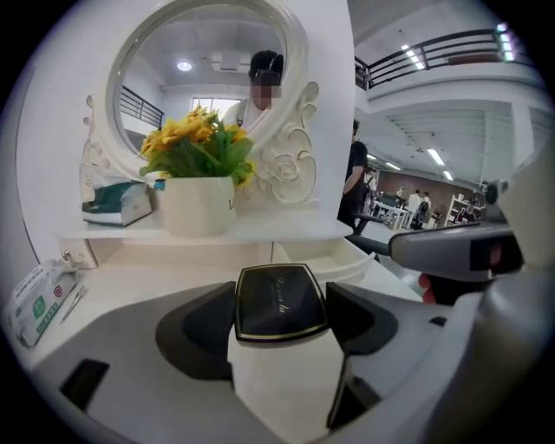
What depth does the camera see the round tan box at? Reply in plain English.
I don't see any round tan box in this image.
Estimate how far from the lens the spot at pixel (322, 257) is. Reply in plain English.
The photo places the spot at pixel (322, 257) at a depth of 27.4 cm.
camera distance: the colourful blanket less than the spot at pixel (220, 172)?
I don't see any colourful blanket in this image.
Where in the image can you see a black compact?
(281, 301)
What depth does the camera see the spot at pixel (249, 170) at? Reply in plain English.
The distance between the lens and the spot at pixel (249, 170) is 24.4 cm.
